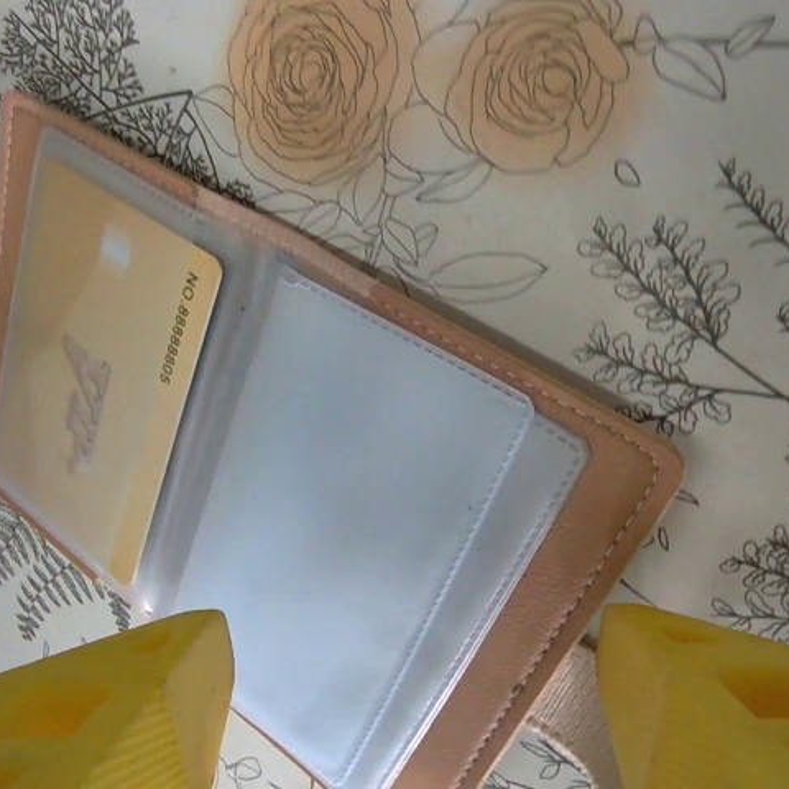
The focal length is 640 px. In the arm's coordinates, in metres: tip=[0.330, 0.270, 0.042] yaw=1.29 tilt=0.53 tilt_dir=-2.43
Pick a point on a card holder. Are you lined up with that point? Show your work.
Card holder: pixel (408, 516)
Going straight down, the gripper lands at: (478, 567)
Error right in the image ≈ -0.014 m
Error up in the image ≈ 0.008 m
Image right, in the arm's axes = (cos(yaw), sin(yaw)) = (cos(1.29), sin(1.29)) = (0.277, 0.961)
Image up, in the arm's axes = (-sin(yaw), cos(yaw)) = (-0.961, 0.277)
Move = error right × image right + error up × image up = -0.014 × (0.277, 0.961) + 0.008 × (-0.961, 0.277) = (-0.012, -0.011) m
New position = tip + move = (0.330, 0.270) + (-0.012, -0.011) = (0.318, 0.259) m
Length of the move = √((-0.012)² + (-0.011)²) = 0.016 m
Lined up (within 0.02 m)? 0.016 < 0.02, so yes
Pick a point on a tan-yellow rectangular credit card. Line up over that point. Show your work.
Tan-yellow rectangular credit card: pixel (115, 291)
Going straight down, the gripper lands at: (478, 567)
Error right in the image ≈ -0.084 m
Error up in the image ≈ 0.051 m
Image right, in the arm's axes = (cos(yaw), sin(yaw)) = (cos(1.29), sin(1.29)) = (0.277, 0.961)
Image up, in the arm's axes = (-sin(yaw), cos(yaw)) = (-0.961, 0.277)
Move = error right × image right + error up × image up = -0.084 × (0.277, 0.961) + 0.051 × (-0.961, 0.277) = (-0.072, -0.067) m
New position = tip + move = (0.330, 0.270) + (-0.072, -0.067) = (0.258, 0.203) m
Length of the move = √((-0.072)² + (-0.067)²) = 0.098 m
Lined up already (within 0.02 m)? 0.098 ≥ 0.02, so no
